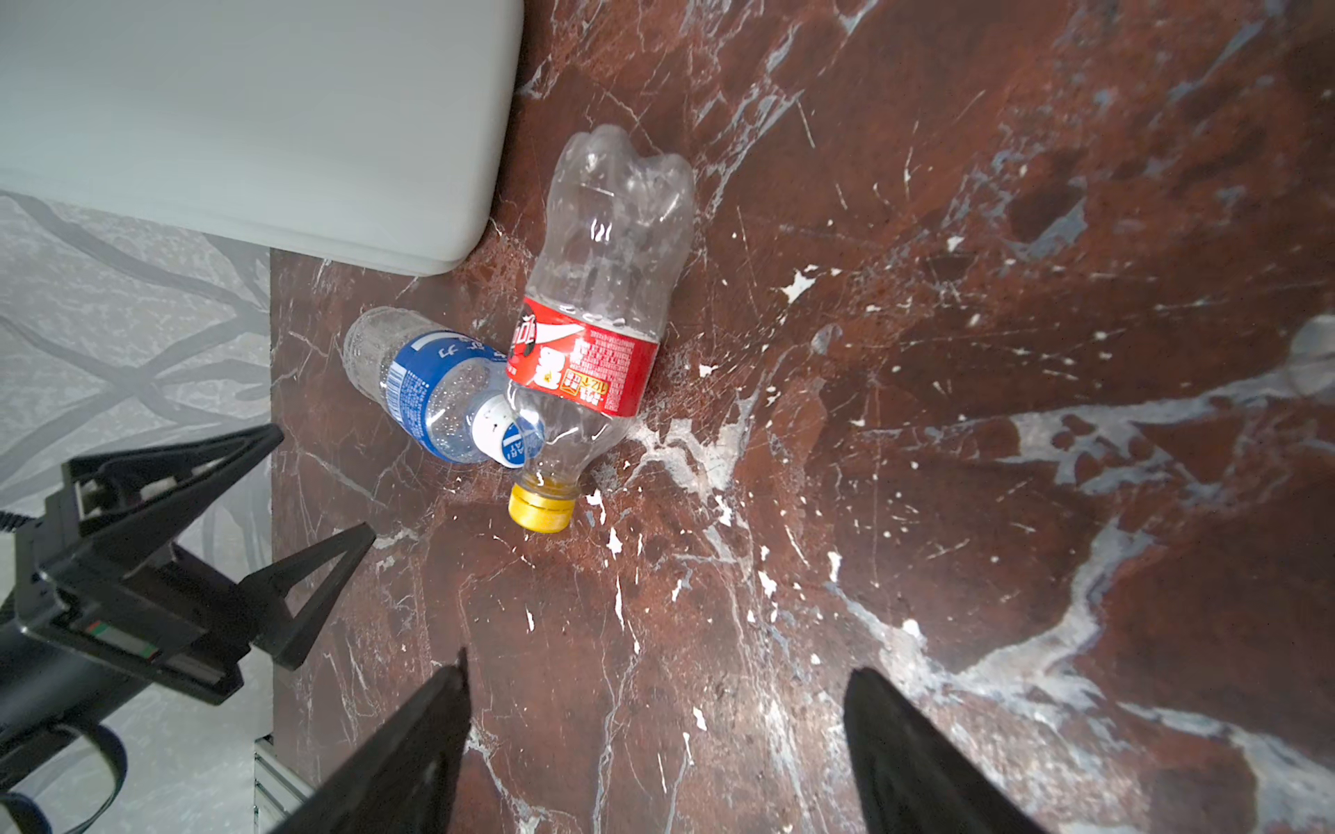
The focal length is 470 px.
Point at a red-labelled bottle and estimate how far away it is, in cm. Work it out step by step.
Pixel: (599, 290)
Edges: (541, 532), (636, 151)
Size in pixels = sqrt((636 - 541)**2 + (532 - 151)**2) = 393 px
Real size ~ 15.4 cm
Depth = focal length * real size / size in pixels = 470 * 15.4 / 393 = 18.4 cm
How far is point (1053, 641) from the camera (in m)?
0.134
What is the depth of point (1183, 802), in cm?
11.8
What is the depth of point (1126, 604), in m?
0.126
